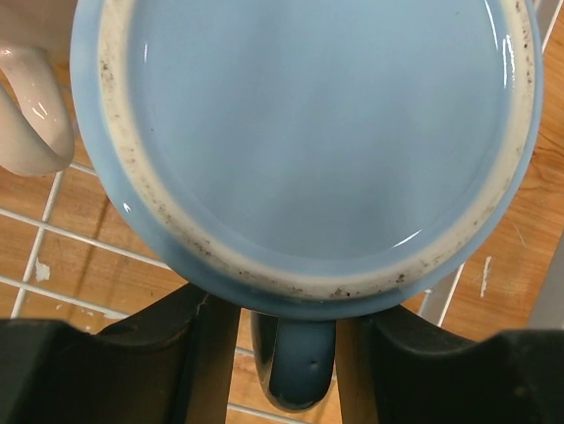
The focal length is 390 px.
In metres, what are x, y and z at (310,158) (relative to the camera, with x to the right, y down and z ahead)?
(0.006, -0.011, 0.079)

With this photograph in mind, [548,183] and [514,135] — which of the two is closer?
[514,135]

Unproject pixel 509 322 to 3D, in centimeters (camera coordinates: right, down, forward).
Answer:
(14.7, 7.1, 24.3)

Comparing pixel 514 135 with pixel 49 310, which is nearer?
pixel 514 135

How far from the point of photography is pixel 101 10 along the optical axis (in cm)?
7.2

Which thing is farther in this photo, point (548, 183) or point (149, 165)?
point (548, 183)

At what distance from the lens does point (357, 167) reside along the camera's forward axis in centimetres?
8.0

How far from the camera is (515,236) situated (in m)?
0.237

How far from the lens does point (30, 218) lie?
0.625 feet

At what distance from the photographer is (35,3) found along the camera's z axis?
102 mm

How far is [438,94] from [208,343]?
2.90 inches

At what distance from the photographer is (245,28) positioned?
0.077 metres

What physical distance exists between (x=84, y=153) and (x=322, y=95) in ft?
0.508

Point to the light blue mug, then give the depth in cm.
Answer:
(320, 125), 8.0 cm

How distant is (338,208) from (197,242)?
2.9cm

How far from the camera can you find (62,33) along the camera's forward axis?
0.396ft

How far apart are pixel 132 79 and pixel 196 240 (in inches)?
1.32

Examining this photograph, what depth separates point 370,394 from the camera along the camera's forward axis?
0.231 ft
